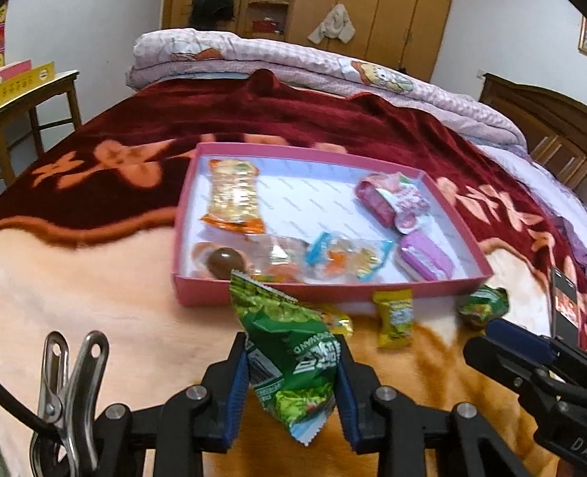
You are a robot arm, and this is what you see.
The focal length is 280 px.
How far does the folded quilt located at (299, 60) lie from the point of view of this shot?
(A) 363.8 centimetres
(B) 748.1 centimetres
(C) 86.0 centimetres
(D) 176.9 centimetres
C
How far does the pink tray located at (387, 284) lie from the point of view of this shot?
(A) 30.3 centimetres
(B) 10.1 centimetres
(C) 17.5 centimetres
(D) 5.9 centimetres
C
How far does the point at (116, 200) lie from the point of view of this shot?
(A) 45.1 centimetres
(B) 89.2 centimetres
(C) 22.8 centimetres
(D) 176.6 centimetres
C
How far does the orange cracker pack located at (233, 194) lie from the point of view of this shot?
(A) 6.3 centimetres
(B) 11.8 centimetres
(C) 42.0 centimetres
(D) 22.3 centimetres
D
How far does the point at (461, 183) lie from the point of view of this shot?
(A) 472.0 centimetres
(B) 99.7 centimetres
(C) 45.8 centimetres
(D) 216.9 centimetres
C
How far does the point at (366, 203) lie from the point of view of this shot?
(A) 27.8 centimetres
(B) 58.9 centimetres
A
